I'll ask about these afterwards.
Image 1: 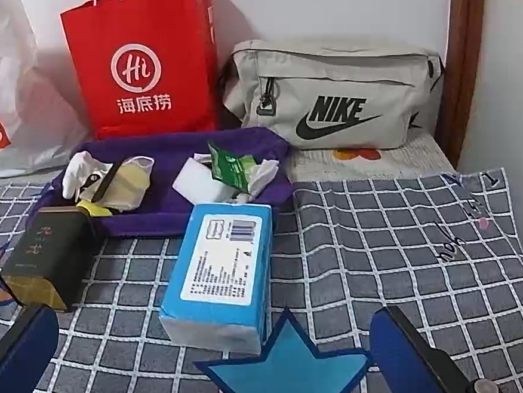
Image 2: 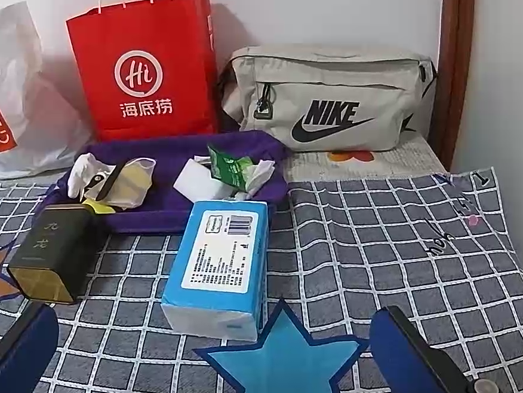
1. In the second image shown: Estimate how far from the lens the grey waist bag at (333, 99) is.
22.3in
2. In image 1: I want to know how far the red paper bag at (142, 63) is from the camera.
21.7in
